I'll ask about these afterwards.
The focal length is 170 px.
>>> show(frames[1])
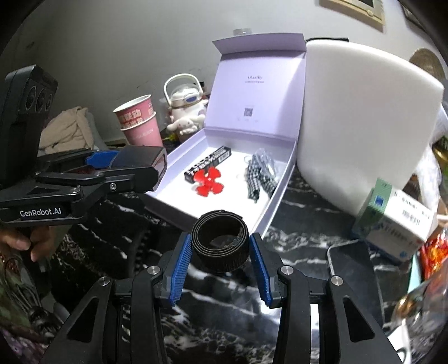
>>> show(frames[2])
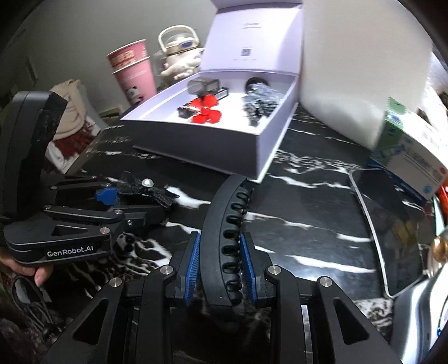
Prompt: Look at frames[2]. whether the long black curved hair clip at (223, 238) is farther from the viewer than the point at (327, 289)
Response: yes

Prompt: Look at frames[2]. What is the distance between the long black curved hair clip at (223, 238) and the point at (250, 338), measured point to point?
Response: 8.0 cm

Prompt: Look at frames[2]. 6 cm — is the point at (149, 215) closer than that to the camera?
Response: no

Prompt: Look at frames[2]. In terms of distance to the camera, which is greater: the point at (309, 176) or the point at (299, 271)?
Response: the point at (309, 176)

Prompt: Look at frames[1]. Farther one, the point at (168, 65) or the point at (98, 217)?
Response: the point at (168, 65)

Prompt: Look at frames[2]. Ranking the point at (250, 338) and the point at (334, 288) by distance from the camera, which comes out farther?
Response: the point at (250, 338)

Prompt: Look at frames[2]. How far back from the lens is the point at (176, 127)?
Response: 17.4 cm

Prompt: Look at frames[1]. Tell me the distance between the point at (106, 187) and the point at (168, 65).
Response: 68.7 cm

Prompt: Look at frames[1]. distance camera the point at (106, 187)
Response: 9.9 cm

